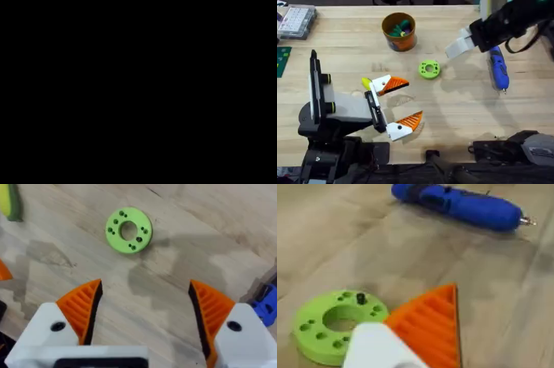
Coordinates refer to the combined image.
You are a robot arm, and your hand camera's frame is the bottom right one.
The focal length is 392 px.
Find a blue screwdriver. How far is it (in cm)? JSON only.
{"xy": [455, 199], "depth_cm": 57.8}
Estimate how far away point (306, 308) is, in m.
0.375
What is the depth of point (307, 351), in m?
0.344
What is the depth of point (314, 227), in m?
0.536
